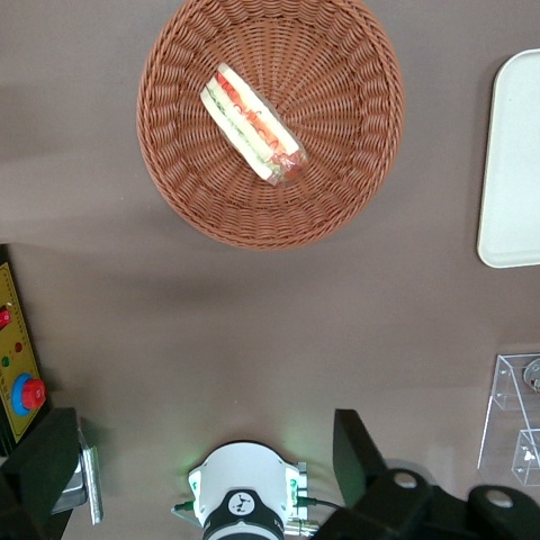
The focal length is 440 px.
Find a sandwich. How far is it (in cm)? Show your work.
Position in the image: (252, 123)
Opposite edges: (230, 141), (269, 109)
Apparent size = √((269 - 230)² + (141 - 109)²) = 50 px
Real size ≈ 5.1 cm
Depth = focal length · real size / apparent size = 440 · 5.1 / 50 = 44.9 cm
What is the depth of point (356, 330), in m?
0.644
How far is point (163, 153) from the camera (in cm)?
51.4
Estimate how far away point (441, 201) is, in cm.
56.8
